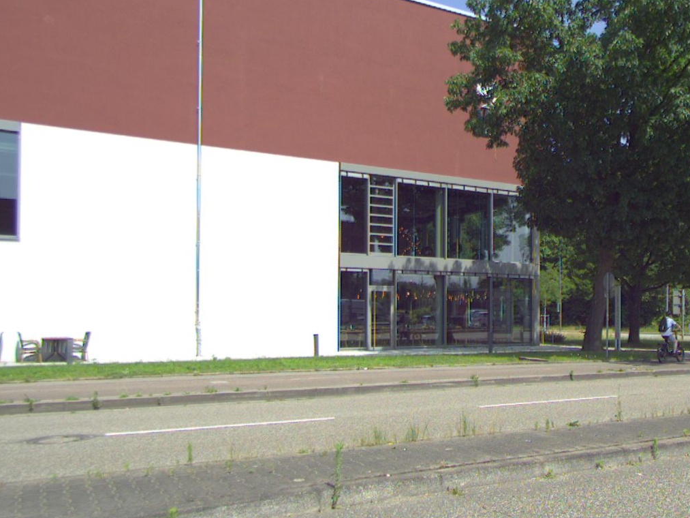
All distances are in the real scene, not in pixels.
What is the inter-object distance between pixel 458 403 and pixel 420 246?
77.8 ft

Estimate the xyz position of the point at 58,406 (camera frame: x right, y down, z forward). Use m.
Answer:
(-4.82, 2.44, 12.10)

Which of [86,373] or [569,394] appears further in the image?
[86,373]

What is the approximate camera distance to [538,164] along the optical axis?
871 inches

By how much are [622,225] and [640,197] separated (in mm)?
1087

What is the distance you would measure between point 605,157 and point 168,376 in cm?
1481

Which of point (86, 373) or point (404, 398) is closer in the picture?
point (404, 398)

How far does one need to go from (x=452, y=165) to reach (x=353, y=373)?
15.7 meters

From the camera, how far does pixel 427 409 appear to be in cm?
1006

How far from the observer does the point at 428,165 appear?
2859cm

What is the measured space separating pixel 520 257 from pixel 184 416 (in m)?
22.9

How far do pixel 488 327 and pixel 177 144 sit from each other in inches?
582

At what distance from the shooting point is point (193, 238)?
2466 centimetres

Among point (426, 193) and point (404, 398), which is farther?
point (426, 193)

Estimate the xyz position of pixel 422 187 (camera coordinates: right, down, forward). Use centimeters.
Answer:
(390, -342, 3326)

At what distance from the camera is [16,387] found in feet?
43.1

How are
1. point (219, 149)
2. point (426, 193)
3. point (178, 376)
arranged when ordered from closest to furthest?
point (178, 376)
point (219, 149)
point (426, 193)

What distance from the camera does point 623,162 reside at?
21.8 metres

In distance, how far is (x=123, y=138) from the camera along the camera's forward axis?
24078 mm

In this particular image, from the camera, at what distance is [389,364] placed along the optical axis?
17.5 m

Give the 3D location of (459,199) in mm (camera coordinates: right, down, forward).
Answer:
(5760, -2877, 33264)

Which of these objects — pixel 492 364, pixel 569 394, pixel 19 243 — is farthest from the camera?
pixel 19 243

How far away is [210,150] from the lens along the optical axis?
25186mm
